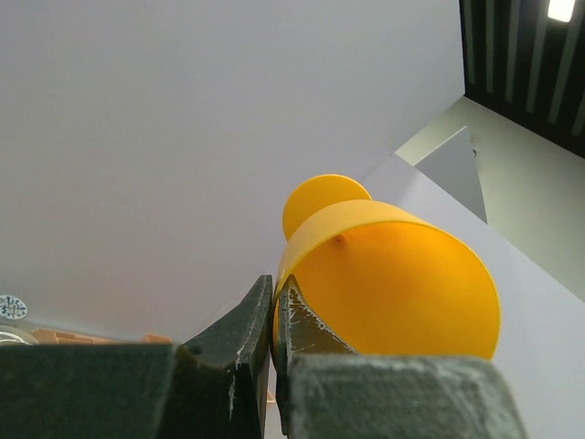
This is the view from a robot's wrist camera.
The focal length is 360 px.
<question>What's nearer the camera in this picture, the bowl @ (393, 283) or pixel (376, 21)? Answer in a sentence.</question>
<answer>The bowl @ (393, 283) is nearer.</answer>
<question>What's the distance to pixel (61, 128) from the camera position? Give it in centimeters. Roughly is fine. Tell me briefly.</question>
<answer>58 centimetres, roughly.</answer>
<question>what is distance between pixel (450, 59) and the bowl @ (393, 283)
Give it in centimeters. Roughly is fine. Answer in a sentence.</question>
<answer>It's about 96 centimetres.</answer>
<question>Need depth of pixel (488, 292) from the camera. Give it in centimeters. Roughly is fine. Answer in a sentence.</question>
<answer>Its depth is about 14 centimetres.</answer>
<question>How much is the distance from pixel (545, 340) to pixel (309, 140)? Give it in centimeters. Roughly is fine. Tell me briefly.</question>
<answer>Estimated: 68 centimetres.</answer>
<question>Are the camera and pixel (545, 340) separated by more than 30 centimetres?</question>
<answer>Yes.</answer>
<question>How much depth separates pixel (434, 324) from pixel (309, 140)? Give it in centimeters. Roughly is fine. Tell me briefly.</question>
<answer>71 centimetres farther.</answer>
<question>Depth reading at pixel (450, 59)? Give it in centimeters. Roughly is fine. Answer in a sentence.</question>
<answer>It's about 94 centimetres away.</answer>
